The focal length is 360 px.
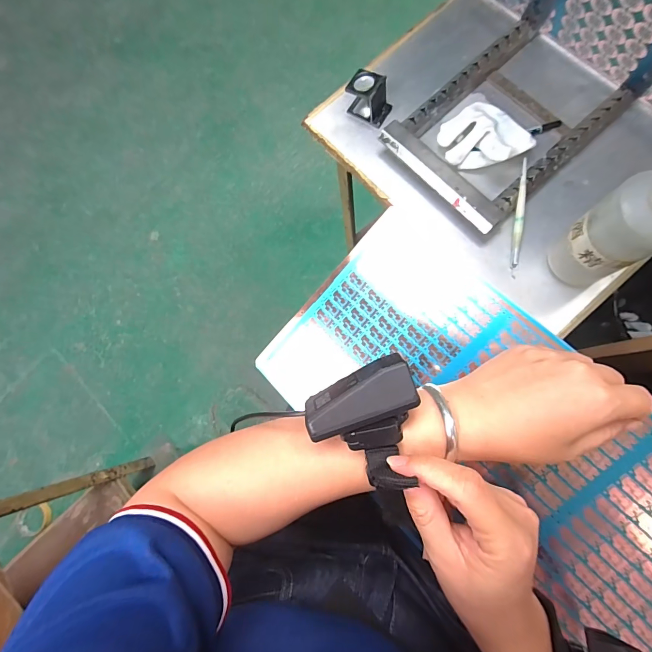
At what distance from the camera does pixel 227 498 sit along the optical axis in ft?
0.76

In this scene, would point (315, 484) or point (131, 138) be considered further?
point (131, 138)

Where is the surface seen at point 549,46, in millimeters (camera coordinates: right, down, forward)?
(322, -402, 516)

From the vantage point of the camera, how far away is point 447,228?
1.611ft

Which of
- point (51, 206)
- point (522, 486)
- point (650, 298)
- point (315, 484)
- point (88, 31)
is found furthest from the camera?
point (88, 31)

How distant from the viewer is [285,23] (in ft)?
3.85

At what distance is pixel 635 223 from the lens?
325mm

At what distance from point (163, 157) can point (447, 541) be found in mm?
1275

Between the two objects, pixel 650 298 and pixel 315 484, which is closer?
pixel 315 484

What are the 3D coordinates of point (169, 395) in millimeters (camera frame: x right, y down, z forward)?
(-435, 193, 996)

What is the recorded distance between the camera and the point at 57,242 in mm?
1115

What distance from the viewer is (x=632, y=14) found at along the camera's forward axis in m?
0.37

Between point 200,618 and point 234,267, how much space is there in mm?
937

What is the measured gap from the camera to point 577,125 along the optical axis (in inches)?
18.68

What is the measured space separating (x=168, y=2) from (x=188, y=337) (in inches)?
46.50

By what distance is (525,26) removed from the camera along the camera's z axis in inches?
19.79

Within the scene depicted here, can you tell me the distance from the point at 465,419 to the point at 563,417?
2.19 inches

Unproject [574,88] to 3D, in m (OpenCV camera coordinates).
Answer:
(0.343, -0.327, 0.495)

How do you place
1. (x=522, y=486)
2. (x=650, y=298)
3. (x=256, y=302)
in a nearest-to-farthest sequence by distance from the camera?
(x=522, y=486)
(x=650, y=298)
(x=256, y=302)

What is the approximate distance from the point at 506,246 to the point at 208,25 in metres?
1.33

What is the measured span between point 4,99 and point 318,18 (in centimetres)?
107.7

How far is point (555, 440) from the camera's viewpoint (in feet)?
0.72

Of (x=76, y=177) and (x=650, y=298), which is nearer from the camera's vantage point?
(x=650, y=298)
